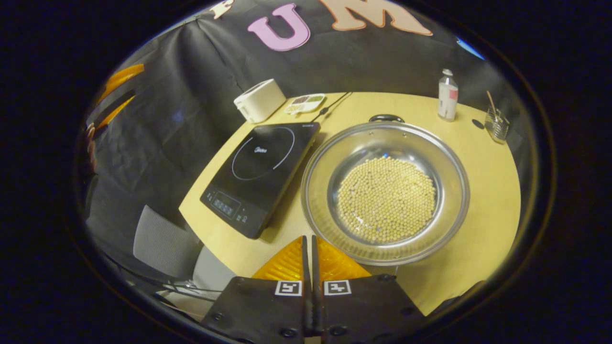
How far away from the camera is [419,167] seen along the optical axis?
238mm

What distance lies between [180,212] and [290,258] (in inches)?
22.30

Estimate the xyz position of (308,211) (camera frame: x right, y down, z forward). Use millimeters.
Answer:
(2, 55, 203)

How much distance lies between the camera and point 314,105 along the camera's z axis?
1.759ft

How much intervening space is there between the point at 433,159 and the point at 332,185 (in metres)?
0.208

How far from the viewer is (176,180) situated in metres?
0.665

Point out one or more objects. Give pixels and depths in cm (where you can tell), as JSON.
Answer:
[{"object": "black induction cooktop", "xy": [260, 165], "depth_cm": 32.8}, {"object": "bottle", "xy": [447, 96]}, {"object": "wooden table", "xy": [483, 191]}, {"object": "grey chair", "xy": [163, 243]}, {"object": "wide steel pot", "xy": [330, 157], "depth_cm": 26.6}, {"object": "stick", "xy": [491, 101]}]

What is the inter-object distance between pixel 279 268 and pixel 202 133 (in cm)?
94.9

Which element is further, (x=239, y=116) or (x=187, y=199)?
(x=239, y=116)

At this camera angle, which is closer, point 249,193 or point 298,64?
point 249,193

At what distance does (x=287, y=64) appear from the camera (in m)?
0.510

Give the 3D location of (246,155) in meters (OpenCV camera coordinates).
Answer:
(-0.154, -0.058, 0.371)

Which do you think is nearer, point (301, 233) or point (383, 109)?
point (301, 233)

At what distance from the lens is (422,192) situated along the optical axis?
0.219 meters

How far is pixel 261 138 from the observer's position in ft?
1.327

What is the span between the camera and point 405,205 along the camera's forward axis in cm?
22.2

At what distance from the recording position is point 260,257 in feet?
0.803

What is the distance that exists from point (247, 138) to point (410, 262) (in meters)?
0.504
